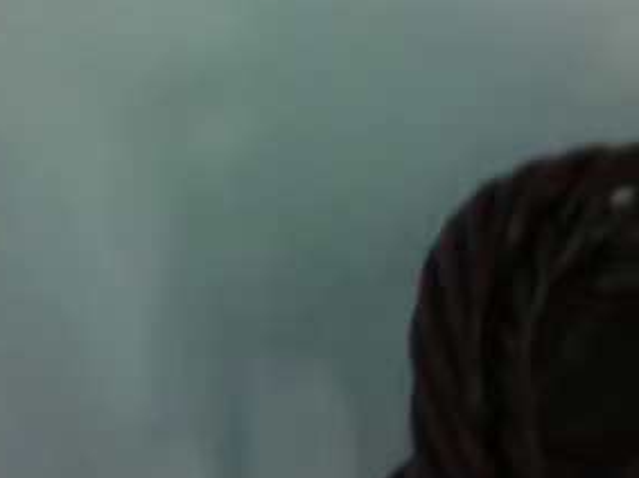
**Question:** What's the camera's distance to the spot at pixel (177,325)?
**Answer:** 292 mm

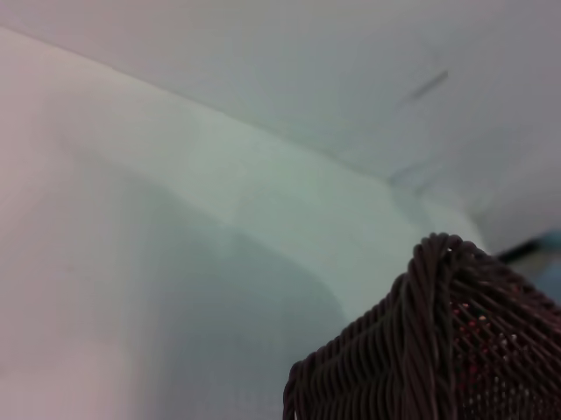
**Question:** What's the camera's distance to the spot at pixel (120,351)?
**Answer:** 287 mm

